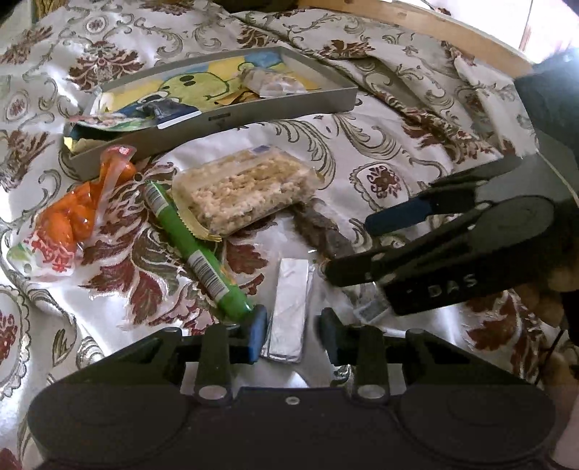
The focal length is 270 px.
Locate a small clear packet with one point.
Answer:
(268,83)

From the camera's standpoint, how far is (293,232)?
0.201 meters

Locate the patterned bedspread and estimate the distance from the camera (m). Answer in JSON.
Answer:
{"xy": [416, 152], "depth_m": 0.286}

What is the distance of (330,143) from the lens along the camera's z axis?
0.864ft

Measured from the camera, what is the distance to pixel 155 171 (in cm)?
21.3

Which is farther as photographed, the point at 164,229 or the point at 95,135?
the point at 95,135

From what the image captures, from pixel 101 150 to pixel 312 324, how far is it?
248 millimetres

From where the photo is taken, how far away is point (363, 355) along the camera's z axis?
0.252ft

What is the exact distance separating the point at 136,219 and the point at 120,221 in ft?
0.047

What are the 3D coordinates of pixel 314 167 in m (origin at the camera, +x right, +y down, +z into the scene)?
(0.020, -0.078, 0.250)

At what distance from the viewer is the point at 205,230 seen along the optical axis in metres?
0.174

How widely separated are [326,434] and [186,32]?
681 millimetres

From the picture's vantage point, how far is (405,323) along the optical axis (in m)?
0.150

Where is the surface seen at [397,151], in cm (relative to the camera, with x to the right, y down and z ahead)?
(11.7, -11.0, 27.5)

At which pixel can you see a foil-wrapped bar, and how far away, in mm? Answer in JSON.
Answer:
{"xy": [290, 307], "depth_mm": 161}

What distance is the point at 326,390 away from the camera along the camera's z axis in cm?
6.0

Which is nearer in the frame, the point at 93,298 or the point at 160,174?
the point at 93,298

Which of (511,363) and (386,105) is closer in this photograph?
(511,363)

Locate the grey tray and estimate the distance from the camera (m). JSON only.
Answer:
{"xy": [290, 105], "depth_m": 0.270}

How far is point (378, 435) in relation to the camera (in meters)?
0.044

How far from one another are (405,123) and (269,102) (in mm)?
193
